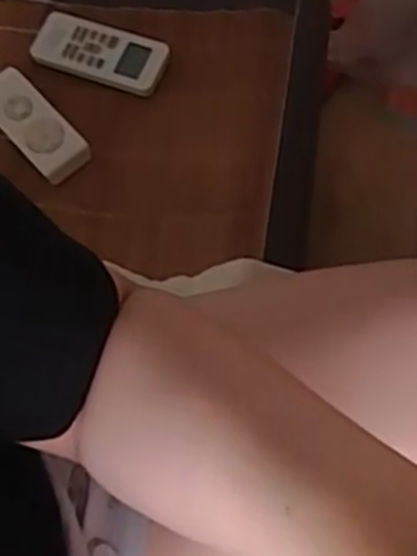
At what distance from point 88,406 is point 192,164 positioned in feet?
1.254

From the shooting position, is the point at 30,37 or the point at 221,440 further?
the point at 30,37

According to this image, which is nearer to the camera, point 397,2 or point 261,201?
point 261,201

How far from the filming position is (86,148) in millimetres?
747

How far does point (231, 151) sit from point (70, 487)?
34.3cm

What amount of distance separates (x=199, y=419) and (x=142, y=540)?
0.694 ft

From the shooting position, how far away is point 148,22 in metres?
0.786

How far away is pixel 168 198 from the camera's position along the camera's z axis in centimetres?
73.5

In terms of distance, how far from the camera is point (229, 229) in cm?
72.0

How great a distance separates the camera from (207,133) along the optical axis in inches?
29.07

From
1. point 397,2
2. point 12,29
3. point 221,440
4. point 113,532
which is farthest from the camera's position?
point 397,2

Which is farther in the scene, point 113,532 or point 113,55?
point 113,55

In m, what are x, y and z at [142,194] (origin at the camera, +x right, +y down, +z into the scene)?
(-0.059, -0.075, 0.741)

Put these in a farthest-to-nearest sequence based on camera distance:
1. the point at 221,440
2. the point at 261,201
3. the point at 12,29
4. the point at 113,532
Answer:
the point at 12,29 > the point at 261,201 > the point at 113,532 > the point at 221,440

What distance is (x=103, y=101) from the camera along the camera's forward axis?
0.763 m

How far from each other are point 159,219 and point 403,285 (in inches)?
11.30

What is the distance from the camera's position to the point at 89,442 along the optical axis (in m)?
0.389

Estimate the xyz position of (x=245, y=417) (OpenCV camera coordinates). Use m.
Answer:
(0.014, 0.051, 0.308)

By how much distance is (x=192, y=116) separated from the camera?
0.747 metres

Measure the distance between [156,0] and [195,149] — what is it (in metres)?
0.172

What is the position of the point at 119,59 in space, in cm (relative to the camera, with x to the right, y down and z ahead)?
(-8.2, -20.3, 76.5)

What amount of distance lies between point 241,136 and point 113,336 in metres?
0.395

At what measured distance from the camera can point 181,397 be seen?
0.335m
